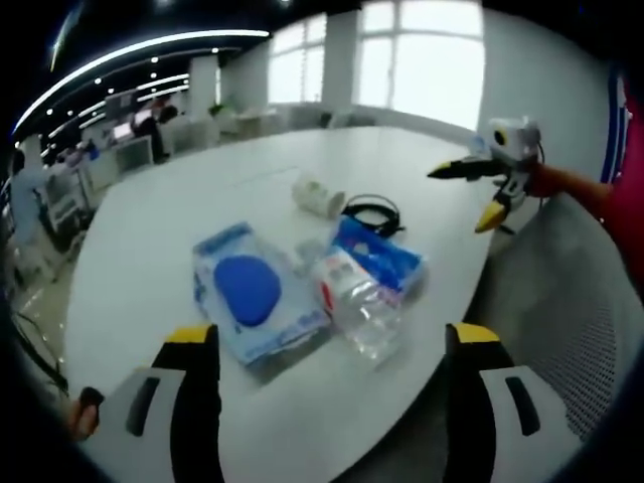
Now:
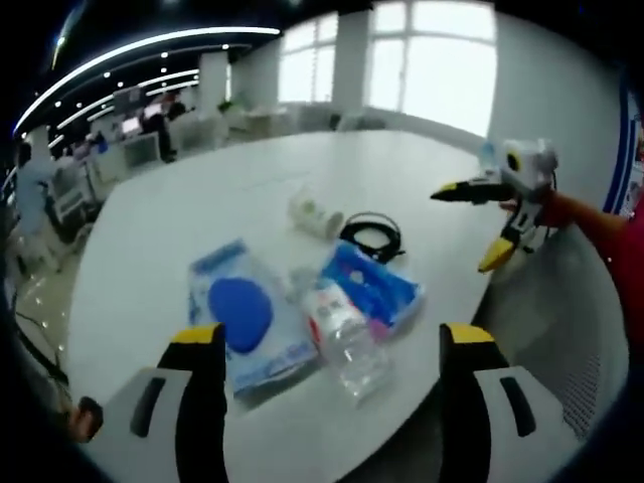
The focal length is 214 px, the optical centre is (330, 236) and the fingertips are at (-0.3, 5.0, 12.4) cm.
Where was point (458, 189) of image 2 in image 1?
[452, 167]
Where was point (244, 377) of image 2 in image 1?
[255, 349]
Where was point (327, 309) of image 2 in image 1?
[339, 272]
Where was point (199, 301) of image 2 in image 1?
[204, 280]
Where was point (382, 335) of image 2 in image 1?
[393, 298]
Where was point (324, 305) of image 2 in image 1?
[336, 268]
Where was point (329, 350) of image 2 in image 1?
[342, 315]
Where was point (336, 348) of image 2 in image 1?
[352, 307]
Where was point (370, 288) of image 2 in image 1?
[376, 258]
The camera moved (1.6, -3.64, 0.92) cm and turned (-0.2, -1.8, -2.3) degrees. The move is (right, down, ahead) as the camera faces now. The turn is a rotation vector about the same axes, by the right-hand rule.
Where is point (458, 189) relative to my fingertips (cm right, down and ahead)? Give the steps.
In image 1: (452, 167)
Lens distortion: too large to triangulate
Depth ~ 27.1 cm
Right of the camera ~ 19.0 cm
Down from the camera ~ -6.9 cm
Offset = (right, down, depth) - fingertips = (19.0, -6.9, 27.1) - (-0.3, 5.0, 12.4) = (19.3, -11.9, 14.7) cm
Would closing now pinch that exact spot? no
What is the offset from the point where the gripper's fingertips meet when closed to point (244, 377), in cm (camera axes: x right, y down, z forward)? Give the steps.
In image 1: (255, 349)
Lens distortion: too large to triangulate
Depth ~ 16.2 cm
Right of the camera ~ -8.4 cm
Down from the camera ~ 13.8 cm
Offset = (right, down, depth) - fingertips = (-8.4, 13.8, 16.2) - (-0.3, 5.0, 12.4) = (-8.1, 8.8, 3.8) cm
Would closing now pinch that exact spot? no
